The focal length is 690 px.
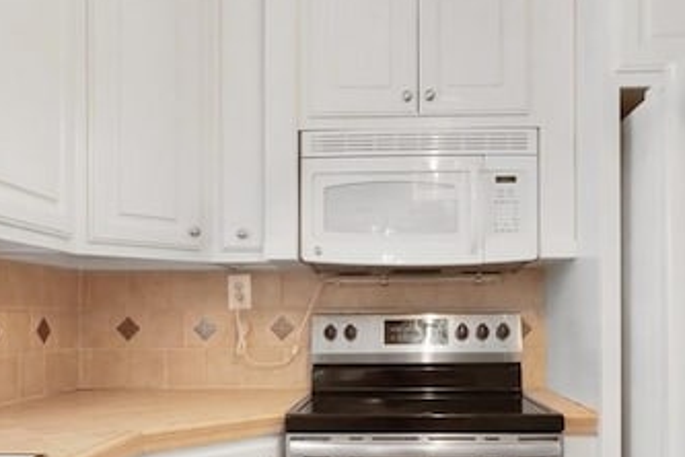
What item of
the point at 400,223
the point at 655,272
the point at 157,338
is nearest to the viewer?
the point at 655,272

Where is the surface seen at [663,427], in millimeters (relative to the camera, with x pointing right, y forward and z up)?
(731, 1541, -454)

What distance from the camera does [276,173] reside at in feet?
6.88

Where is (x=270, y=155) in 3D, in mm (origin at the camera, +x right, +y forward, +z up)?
(-217, 2103, 214)

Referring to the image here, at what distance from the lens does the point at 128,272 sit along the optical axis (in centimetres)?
246

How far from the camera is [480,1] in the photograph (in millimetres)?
2120

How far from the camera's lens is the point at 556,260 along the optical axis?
2083 millimetres

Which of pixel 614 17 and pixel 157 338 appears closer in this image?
pixel 614 17

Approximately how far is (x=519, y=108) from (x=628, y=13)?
39 centimetres

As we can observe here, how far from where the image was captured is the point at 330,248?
2056 millimetres

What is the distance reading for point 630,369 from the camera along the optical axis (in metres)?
1.76

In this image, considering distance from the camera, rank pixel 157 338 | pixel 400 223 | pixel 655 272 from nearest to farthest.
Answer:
pixel 655 272, pixel 400 223, pixel 157 338

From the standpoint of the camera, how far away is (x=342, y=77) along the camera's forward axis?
2.12 meters

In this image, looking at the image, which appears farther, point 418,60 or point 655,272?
point 418,60

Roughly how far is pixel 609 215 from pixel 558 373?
64cm

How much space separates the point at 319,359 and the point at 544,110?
1054 millimetres

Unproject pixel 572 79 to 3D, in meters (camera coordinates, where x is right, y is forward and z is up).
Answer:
(0.68, 2.08, 0.43)

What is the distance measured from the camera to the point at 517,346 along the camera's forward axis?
2262 mm

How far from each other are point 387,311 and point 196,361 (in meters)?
0.70

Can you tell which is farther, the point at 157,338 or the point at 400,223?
the point at 157,338

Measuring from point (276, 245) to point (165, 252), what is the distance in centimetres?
33

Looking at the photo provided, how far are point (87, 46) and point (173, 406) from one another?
1.02 metres

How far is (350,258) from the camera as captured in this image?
205cm
